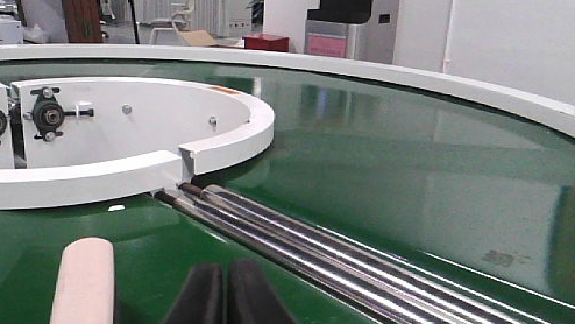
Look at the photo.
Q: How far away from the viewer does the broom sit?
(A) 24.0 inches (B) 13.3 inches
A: B
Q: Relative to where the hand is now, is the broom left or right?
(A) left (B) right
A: A
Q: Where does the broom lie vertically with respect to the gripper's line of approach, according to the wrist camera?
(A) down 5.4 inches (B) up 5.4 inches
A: A
